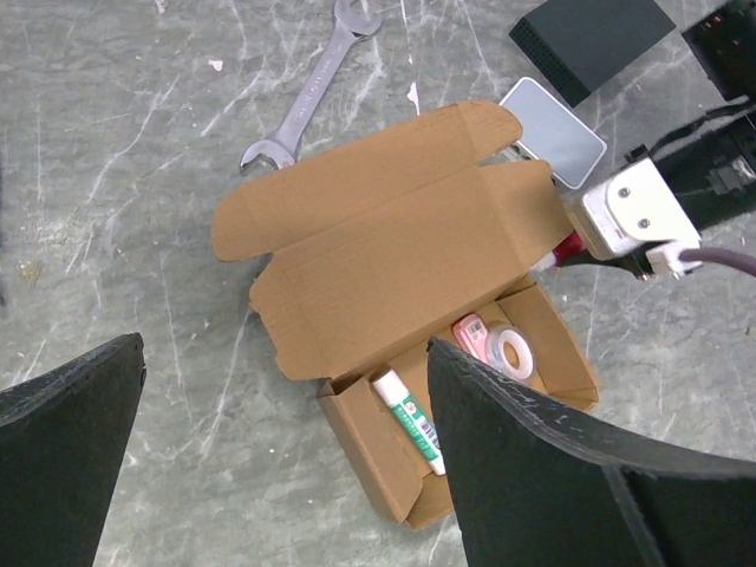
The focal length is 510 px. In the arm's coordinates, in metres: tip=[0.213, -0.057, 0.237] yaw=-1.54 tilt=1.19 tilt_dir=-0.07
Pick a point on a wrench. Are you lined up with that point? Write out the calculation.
Wrench: pixel (356, 28)
Spot straight below the gripper: (222, 400)
Error right in the image ≈ 0.101 m
Error up in the image ≈ 0.333 m
Image right, in the arm's axes = (cos(yaw), sin(yaw)) = (cos(-1.54), sin(-1.54)) = (0.031, -1.000)
Image up, in the arm's axes = (-sin(yaw), cos(yaw)) = (1.000, 0.031)
Move = error right × image right + error up × image up = 0.101 × (0.031, -1.000) + 0.333 × (1.000, 0.031) = (0.336, -0.091) m
Target = tip + move = (0.213, -0.057) + (0.336, -0.091) = (0.549, -0.148) m
Distance to move = √(0.336² + (-0.091)²) = 0.348 m
Lined up (within 0.02 m)? 0.348 ≥ 0.02, so no
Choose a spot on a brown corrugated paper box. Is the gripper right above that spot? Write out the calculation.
Brown corrugated paper box: pixel (404, 230)
Spot straight below the gripper: (222, 400)
Error right in the image ≈ 0.114 m
Error up in the image ≈ 0.113 m
Image right, in the arm's axes = (cos(yaw), sin(yaw)) = (cos(-1.54), sin(-1.54)) = (0.031, -1.000)
Image up, in the arm's axes = (-sin(yaw), cos(yaw)) = (1.000, 0.031)
Move = error right × image right + error up × image up = 0.114 × (0.031, -1.000) + 0.113 × (1.000, 0.031) = (0.117, -0.110) m
Target = tip + move = (0.213, -0.057) + (0.117, -0.110) = (0.330, -0.167) m
Distance to move = √(0.117² + (-0.110)²) = 0.161 m
Lined up (within 0.02 m)? 0.161 ≥ 0.02, so no
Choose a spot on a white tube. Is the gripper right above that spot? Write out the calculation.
White tube: pixel (391, 389)
Spot straight below the gripper: (222, 400)
Error right in the image ≈ 0.118 m
Error up in the image ≈ 0.009 m
Image right, in the arm's axes = (cos(yaw), sin(yaw)) = (cos(-1.54), sin(-1.54)) = (0.031, -1.000)
Image up, in the arm's axes = (-sin(yaw), cos(yaw)) = (1.000, 0.031)
Move = error right × image right + error up × image up = 0.118 × (0.031, -1.000) + 0.009 × (1.000, 0.031) = (0.013, -0.118) m
Target = tip + move = (0.213, -0.057) + (0.013, -0.118) = (0.226, -0.175) m
Distance to move = √(0.013² + (-0.118)²) = 0.119 m
Lined up (within 0.02 m)? 0.119 ≥ 0.02, so no
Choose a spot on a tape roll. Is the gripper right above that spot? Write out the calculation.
Tape roll: pixel (506, 339)
Spot straight below the gripper: (222, 400)
Error right in the image ≈ 0.219 m
Error up in the image ≈ 0.050 m
Image right, in the arm's axes = (cos(yaw), sin(yaw)) = (cos(-1.54), sin(-1.54)) = (0.031, -1.000)
Image up, in the arm's axes = (-sin(yaw), cos(yaw)) = (1.000, 0.031)
Move = error right × image right + error up × image up = 0.219 × (0.031, -1.000) + 0.050 × (1.000, 0.031) = (0.057, -0.217) m
Target = tip + move = (0.213, -0.057) + (0.057, -0.217) = (0.270, -0.274) m
Distance to move = √(0.057² + (-0.217)²) = 0.224 m
Lined up (within 0.02 m)? 0.224 ≥ 0.02, so no
